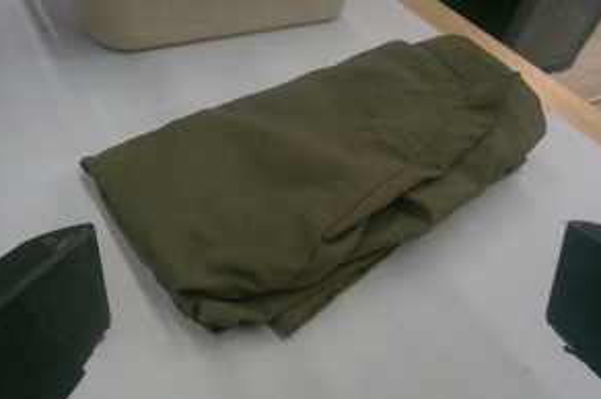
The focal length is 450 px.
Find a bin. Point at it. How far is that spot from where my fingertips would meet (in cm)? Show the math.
Where the fingertips would meet: at (331, 272), depth: about 11.2 cm
Bin: at (200, 21), depth: about 37.1 cm
Ahead = object depth - fingertip depth = 37.1 - 11.2 = 25.9 cm
Right of the fingertips: about -8.8 cm
Down from the fingertips: about -19.4 cm
Total distance = sqrt(ahead^2 + right^2 + down^2) = sqrt(25.9^2 + (-8.8)^2 + (-19.4)^2) = 33.5 cm
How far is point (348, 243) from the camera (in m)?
0.22
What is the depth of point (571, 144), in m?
0.38
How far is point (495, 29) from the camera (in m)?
1.45
